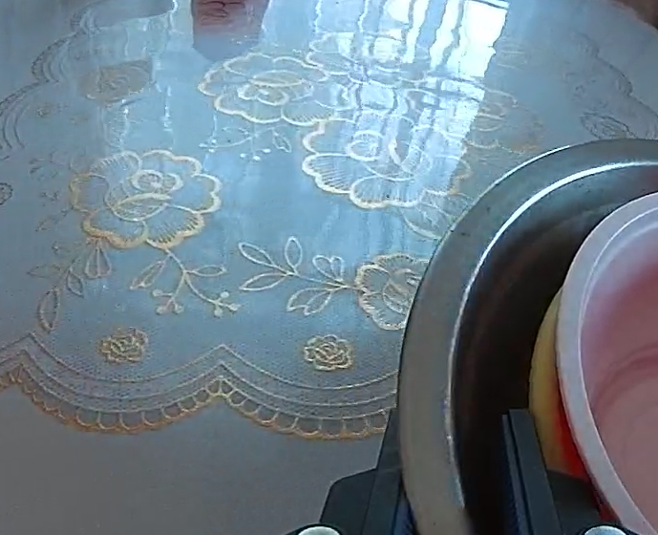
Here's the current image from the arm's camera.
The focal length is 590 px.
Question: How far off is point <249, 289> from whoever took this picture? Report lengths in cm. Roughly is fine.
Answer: 28cm or so.

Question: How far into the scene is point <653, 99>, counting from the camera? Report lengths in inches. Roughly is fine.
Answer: I'd say 21in.

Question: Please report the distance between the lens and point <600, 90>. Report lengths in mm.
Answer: That's 521mm.

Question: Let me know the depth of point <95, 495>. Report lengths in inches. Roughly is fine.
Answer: The camera is 8in from point <95, 495>.

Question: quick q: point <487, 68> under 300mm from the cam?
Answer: nope

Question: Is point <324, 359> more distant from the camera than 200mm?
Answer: yep

